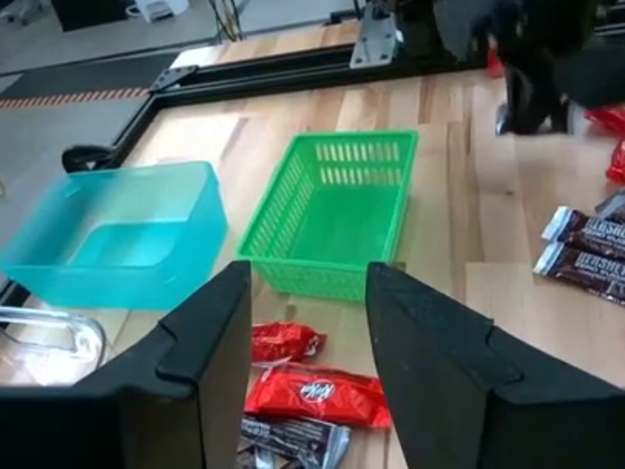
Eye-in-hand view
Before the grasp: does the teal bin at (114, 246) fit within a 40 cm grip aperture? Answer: Yes.
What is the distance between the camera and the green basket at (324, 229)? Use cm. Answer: 43.8 cm.
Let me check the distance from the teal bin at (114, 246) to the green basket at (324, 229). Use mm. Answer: 218 mm.
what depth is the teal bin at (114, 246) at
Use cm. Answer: 51.0 cm.
